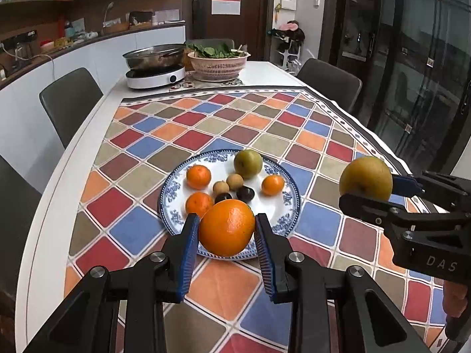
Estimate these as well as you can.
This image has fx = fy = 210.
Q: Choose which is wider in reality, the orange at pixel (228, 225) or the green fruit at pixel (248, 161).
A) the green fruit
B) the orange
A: A
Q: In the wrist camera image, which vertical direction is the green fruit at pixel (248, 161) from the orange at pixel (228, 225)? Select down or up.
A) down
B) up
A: B
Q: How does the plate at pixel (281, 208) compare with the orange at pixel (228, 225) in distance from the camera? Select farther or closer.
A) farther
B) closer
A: A
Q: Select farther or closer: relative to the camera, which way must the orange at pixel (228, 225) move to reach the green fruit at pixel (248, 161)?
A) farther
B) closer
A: A
